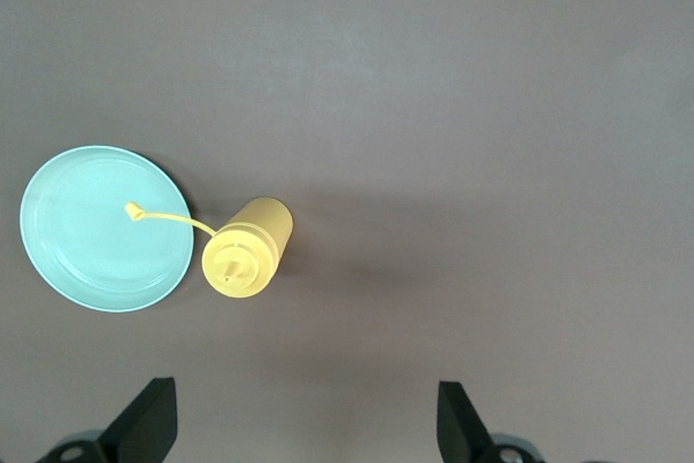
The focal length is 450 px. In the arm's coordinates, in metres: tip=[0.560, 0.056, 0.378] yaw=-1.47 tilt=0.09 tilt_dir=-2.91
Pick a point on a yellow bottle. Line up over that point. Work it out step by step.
Yellow bottle: pixel (241, 255)
Spot straight below the gripper: (324, 212)
Gap right in the image ≈ -0.067 m
Gap up in the image ≈ -0.006 m
Image right, in the arm's axes = (cos(yaw), sin(yaw)) = (cos(-1.47), sin(-1.47)) = (0.101, -0.995)
Image up, in the arm's axes = (-sin(yaw), cos(yaw)) = (0.995, 0.101)
Move = gap right * image right + gap up * image up = -0.067 * (0.101, -0.995) + (-0.006) * (0.995, 0.101) = (-0.013, 0.066) m
New position = tip + move = (0.560, 0.056) + (-0.013, 0.066) = (0.547, 0.122) m
Length of the move = sqrt((-0.013)^2 + 0.066^2) = 0.067 m
Lined up already (within 0.02 m)? 0.067 >= 0.02, so no
